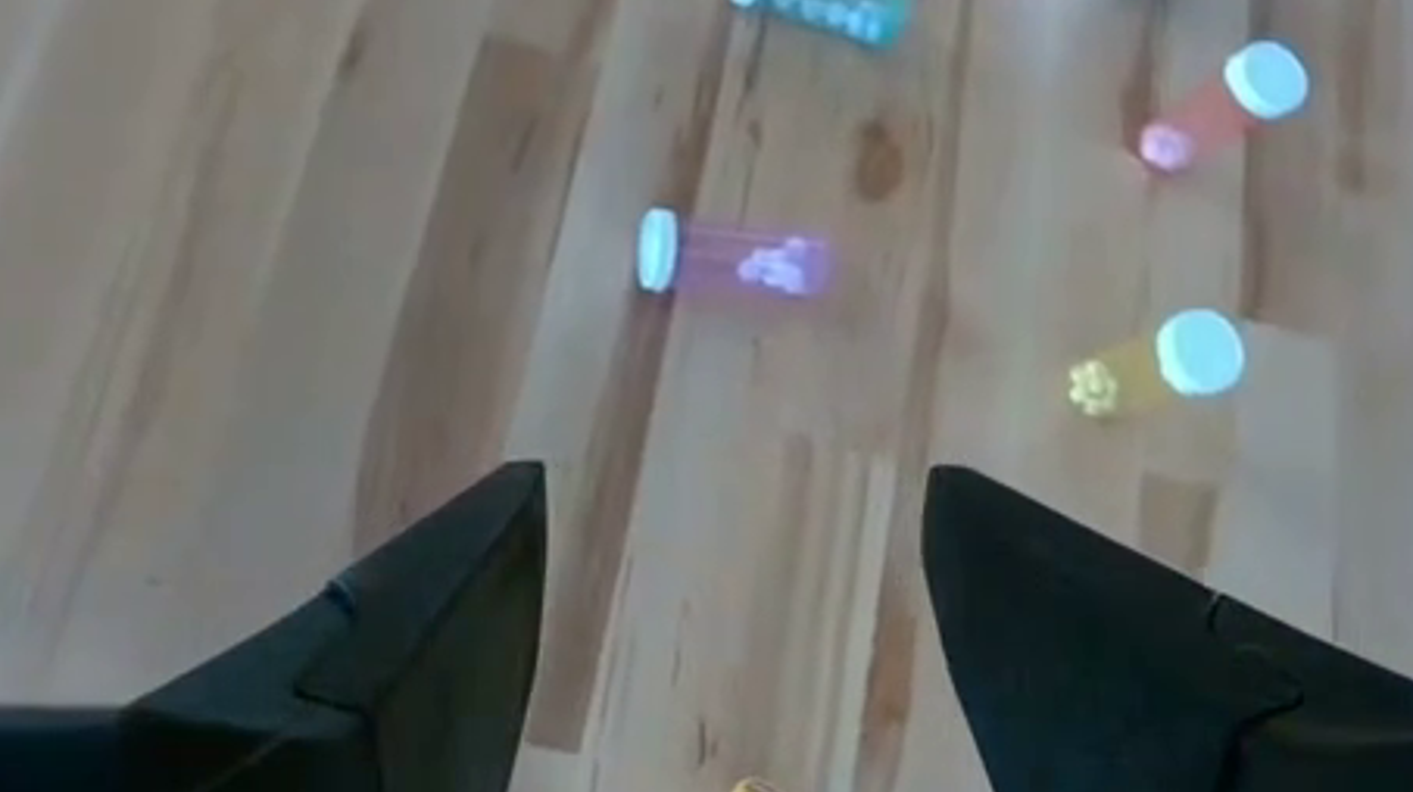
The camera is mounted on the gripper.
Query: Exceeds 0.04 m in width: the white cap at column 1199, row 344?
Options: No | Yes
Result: No
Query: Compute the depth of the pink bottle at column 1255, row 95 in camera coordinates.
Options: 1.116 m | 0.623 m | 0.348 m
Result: 0.348 m
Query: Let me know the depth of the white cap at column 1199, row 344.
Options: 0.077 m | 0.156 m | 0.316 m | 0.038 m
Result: 0.316 m
